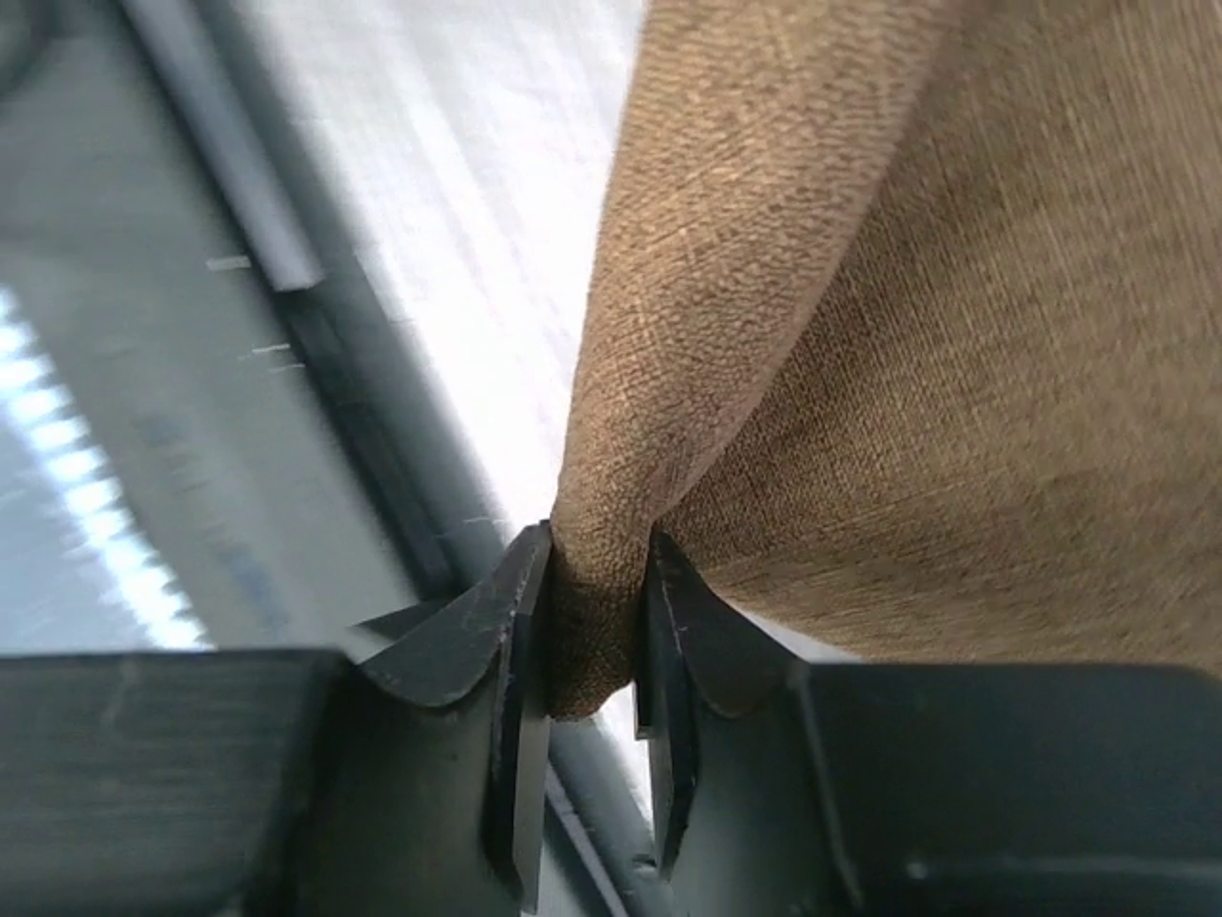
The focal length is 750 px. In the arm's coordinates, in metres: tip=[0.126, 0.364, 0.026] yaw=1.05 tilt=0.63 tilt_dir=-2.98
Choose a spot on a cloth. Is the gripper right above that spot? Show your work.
Cloth: pixel (902, 362)
Where the gripper would land: (620, 525)
Error right in the picture: about 0.050 m
Error up in the picture: about 0.044 m
Picture right, in the arm's axes = (cos(yaw), sin(yaw)) = (cos(1.05), sin(1.05)) = (0.498, 0.867)
Picture up, in the arm's axes = (-sin(yaw), cos(yaw)) = (-0.867, 0.498)
Move = error right * picture right + error up * picture up = 0.050 * (0.498, 0.867) + 0.044 * (-0.867, 0.498) = (-0.013, 0.065) m
Target = tip + move = (0.126, 0.364) + (-0.013, 0.065) = (0.113, 0.429) m
Distance to move = sqrt((-0.013)^2 + 0.065^2) = 0.066 m
Lined up (within 0.02 m)? 0.066 >= 0.02, so no
